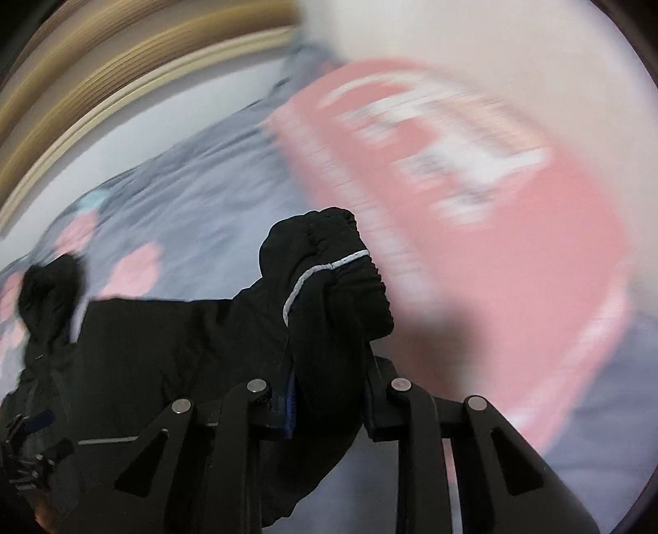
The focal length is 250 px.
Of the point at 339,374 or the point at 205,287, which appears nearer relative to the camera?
the point at 339,374

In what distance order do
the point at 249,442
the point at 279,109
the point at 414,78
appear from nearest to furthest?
the point at 249,442, the point at 414,78, the point at 279,109

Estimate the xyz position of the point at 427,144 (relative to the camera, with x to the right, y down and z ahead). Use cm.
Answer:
(9.8, -12.4, 20.8)

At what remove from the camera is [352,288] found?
0.341 feet

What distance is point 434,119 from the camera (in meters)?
0.21

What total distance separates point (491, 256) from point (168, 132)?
852mm

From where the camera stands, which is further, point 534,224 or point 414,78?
point 414,78

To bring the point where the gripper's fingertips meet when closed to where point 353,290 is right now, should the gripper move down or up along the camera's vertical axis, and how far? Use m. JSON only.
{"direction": "up", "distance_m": 0.029}

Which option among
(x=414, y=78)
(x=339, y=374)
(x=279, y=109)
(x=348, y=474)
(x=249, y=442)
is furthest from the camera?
(x=279, y=109)

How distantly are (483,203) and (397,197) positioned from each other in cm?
8.1

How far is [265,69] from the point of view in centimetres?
55.8

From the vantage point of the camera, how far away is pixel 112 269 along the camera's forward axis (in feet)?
1.08

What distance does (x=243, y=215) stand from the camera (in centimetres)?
34.2

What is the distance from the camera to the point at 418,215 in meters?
0.20

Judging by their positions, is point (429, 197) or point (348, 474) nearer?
point (348, 474)

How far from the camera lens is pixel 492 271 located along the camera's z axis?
15.9 cm

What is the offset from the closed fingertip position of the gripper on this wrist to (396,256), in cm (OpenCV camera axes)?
(6.0, -5.1, 8.5)

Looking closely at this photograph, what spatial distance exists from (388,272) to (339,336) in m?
0.14

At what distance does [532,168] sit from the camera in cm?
15.5

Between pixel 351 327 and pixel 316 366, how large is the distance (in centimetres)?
2.0

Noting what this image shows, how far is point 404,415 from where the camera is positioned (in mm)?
65

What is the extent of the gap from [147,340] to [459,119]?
15.96 inches

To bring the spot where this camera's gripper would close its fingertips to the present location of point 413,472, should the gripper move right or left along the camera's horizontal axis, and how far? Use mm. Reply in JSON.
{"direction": "right", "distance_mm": 19}

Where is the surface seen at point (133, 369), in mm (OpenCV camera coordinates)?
(-211, 106, 201)

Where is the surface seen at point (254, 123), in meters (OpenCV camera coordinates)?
(-0.172, -0.358, 0.512)

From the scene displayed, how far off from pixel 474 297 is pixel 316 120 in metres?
0.34

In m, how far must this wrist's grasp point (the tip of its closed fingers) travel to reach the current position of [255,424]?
0.07
